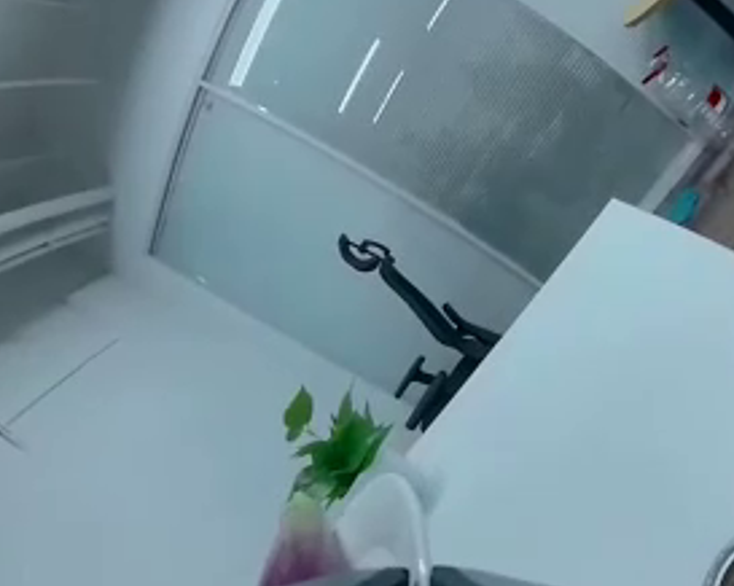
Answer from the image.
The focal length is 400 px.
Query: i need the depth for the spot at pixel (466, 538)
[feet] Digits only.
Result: 1.1
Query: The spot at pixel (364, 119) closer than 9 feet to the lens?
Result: Yes.
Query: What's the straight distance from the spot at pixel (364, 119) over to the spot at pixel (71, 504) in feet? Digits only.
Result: 7.4
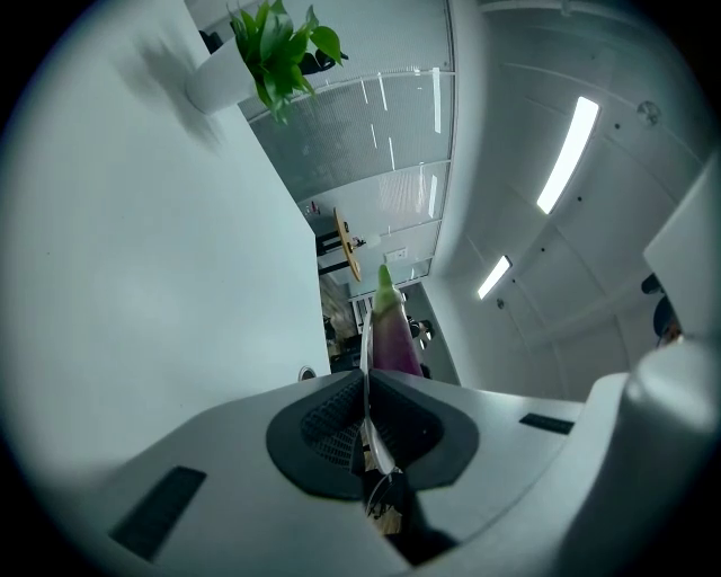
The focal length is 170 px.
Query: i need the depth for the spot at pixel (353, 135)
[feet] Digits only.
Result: 4.8
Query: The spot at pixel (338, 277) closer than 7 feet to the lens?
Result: No.
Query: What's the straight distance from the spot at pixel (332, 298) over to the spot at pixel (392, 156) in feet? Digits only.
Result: 8.6
